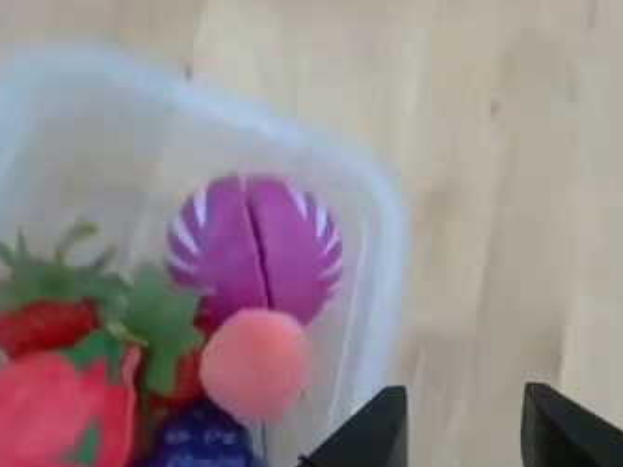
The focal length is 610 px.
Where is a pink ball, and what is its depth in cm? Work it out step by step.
Location: (259, 363)
Endpoints: (223, 409), (291, 318)
Apparent size = √((291 − 223)² + (409 − 318)²) = 114 px
True size ≈ 3.3 cm
Depth = focal length × true size ÷ apparent size = 610 × 3.3 ÷ 114 = 17.7 cm
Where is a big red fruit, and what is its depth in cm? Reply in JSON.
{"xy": [12, 441], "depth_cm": 13.6}
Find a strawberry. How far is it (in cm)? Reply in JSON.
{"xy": [41, 294], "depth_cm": 15.9}
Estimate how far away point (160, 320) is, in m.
0.172
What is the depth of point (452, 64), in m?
0.282
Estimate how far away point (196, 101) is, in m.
0.226
